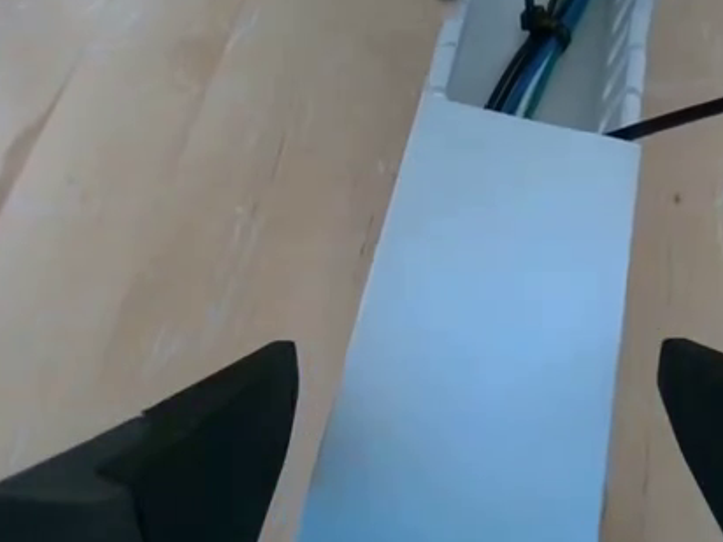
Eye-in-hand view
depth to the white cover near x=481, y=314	0.103 m
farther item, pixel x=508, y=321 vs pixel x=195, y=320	pixel x=195, y=320
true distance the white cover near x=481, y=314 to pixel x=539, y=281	0.013 m
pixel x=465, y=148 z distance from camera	0.117 m
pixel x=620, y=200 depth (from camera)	0.111 m
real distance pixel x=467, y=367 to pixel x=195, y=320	0.088 m
